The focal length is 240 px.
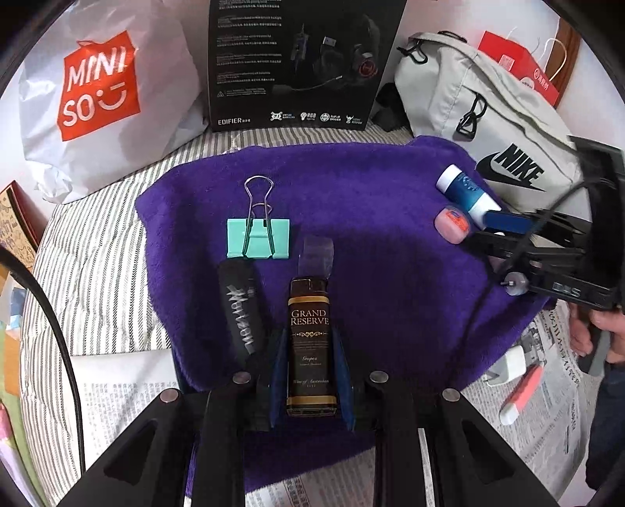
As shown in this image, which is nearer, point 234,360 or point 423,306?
point 234,360

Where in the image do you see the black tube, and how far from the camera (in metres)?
(240, 312), 0.128 metres

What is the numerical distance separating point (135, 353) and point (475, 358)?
23.9cm

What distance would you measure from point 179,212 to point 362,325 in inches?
5.53

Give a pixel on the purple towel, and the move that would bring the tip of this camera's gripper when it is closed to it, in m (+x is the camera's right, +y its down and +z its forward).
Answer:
[371, 203], offset (0.056, -0.095, 0.073)

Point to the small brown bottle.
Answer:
(311, 343)

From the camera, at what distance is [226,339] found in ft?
0.399

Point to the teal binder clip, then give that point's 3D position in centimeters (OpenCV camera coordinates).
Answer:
(258, 238), at (-3.3, -2.1, 15.2)

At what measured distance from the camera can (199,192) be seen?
15.9 cm

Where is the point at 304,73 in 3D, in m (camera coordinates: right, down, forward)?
(-0.005, -0.224, 0.204)

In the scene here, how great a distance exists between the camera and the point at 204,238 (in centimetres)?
15.2

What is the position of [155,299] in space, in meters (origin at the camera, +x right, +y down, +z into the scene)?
(-0.077, 0.014, 0.102)

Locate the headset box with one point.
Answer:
[300, 62]

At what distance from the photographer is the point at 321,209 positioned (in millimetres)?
190

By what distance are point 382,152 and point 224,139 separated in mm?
179

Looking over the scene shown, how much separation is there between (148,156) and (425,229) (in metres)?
0.287

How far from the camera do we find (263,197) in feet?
0.604

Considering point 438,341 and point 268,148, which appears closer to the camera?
point 438,341

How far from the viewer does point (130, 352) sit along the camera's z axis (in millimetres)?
119

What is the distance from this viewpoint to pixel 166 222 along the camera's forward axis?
129 millimetres

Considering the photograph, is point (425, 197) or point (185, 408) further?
point (425, 197)

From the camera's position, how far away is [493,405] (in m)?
0.126
